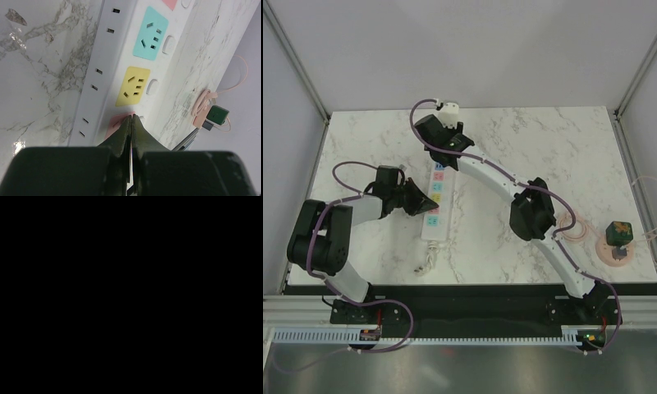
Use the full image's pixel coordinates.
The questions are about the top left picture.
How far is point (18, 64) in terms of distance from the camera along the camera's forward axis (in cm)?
9.0

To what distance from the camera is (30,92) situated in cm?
10.2

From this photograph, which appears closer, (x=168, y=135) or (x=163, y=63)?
(x=163, y=63)

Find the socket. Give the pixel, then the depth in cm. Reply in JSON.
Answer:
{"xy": [122, 49], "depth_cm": 10.6}

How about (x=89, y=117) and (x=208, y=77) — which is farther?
(x=208, y=77)

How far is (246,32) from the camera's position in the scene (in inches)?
25.32

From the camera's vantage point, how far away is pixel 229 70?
70.3 centimetres

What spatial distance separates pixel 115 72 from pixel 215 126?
30.71 inches

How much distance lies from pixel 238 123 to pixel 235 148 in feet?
0.411

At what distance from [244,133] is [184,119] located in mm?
432

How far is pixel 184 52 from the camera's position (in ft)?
0.849

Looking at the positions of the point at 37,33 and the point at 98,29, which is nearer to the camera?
the point at 37,33

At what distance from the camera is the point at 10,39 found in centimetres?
8.2

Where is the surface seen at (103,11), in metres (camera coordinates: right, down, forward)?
(-0.020, -0.061, 0.111)

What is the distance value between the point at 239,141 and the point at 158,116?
641mm

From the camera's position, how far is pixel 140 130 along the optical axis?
0.337 ft

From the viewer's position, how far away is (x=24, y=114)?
0.105 meters

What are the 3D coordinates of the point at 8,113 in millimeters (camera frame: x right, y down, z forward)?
(-77, 9, 98)

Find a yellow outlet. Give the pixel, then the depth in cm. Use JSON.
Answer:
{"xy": [132, 86], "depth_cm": 13.3}
